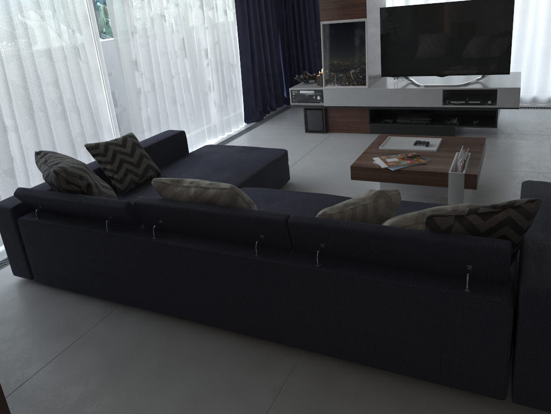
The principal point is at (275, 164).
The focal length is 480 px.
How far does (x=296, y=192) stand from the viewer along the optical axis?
3.01 meters

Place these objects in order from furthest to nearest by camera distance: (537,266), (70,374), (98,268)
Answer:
1. (98,268)
2. (70,374)
3. (537,266)

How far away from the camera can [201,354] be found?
2.10m

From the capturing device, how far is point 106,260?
2.42 metres

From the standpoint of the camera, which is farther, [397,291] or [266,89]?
[266,89]

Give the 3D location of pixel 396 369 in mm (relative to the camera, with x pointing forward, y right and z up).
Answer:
(1841, 470, -793)

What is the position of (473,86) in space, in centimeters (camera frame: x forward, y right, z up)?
(456, 190, 75)

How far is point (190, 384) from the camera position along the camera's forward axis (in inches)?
76.4

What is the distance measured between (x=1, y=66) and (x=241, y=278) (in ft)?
7.75

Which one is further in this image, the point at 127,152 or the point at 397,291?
the point at 127,152

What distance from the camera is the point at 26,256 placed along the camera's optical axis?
2.75 metres

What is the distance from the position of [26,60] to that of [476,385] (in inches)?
133

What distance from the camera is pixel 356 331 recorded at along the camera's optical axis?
187cm

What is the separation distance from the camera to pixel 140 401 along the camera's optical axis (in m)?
1.88

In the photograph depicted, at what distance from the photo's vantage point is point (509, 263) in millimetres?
1591

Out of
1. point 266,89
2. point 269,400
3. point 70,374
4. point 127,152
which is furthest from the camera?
point 266,89

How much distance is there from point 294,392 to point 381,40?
3907mm

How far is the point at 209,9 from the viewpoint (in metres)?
5.22

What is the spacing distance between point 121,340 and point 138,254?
403 millimetres

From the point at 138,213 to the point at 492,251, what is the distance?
5.17 ft

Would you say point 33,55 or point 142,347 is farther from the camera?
point 33,55

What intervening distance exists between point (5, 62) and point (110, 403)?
8.12 feet

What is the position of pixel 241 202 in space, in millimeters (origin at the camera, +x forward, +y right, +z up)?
(2140, -154, -170)
